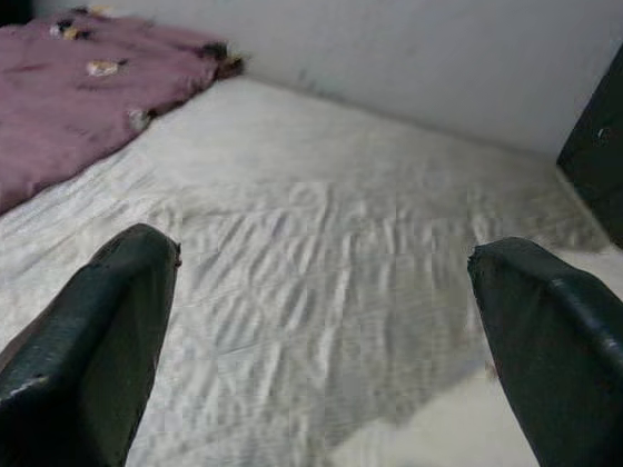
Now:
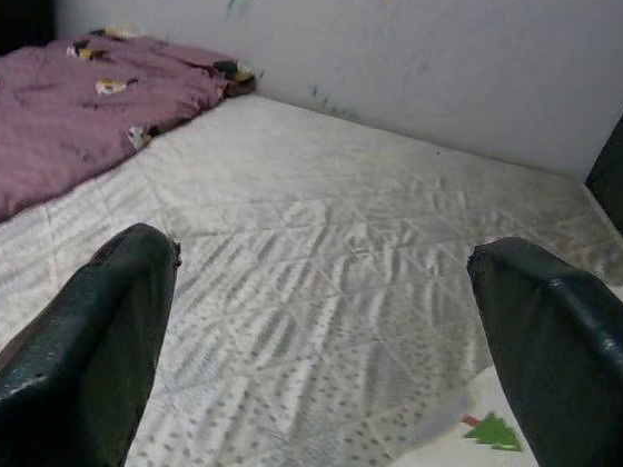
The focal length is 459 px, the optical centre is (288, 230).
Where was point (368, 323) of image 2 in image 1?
[379, 291]
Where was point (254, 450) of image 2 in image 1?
[296, 404]
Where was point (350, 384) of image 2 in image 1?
[371, 345]
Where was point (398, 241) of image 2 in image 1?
[396, 218]
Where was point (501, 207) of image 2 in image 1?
[483, 186]
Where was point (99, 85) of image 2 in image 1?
[90, 66]
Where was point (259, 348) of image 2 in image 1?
[287, 316]
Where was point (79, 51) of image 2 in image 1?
[64, 31]
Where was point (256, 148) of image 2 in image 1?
[253, 130]
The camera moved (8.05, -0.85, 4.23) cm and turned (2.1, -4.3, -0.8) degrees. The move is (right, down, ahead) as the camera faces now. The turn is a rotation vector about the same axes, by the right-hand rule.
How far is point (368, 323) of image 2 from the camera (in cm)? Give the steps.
Match in image 1: (379, 291)
Lens distortion: small
Corrected for the turn = (379, 291) rotated by (-2.1, 4.3, 0.8) degrees = (415, 311)
Disparity in x = 415 - 368 = 47 px
Pixels from centre = 415 - 288 = 127 px
Depth = (focal length * move right - pixels from centre * move ahead) / disparity = (459 * 8.05 - 127 * 4.23) / 47 = (3694.95 - 537.21) / 47 = 3157.74 / 47 = 67.2 cm
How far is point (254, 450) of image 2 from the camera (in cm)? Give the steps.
Match in image 1: (296, 404)
Lens distortion: small
Corrected for the turn = (296, 404) rotated by (-2.1, 4.3, 0.8) degrees = (328, 425)
Disparity in x = 328 - 254 = 74 px
Pixels from centre = 328 - 288 = 40 px
Depth = (focal length * move right - pixels from centre * move ahead) / disparity = (459 * 8.05 - 40 * 4.23) / 74 = (3694.95 - 169.2) / 74 = 3525.75 / 74 = 47.6 cm
